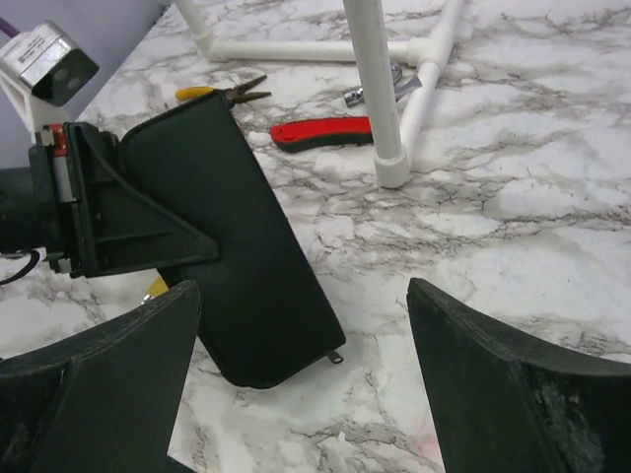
* **the surface at (168, 263) → the surface at (39, 122) length (millimetres):** 119
* **the surface at (537, 450) / the surface at (305, 265) distance (millimetres):** 233
* **the surface at (39, 122) depth (from camera) (millimetres):** 242
* **camera range gap the surface at (550, 18) over the surface at (305, 265) (millimetres):** 192
* **the surface at (168, 263) observed depth (millimetres):** 269
* **camera range to the surface at (249, 314) (millimetres):** 287
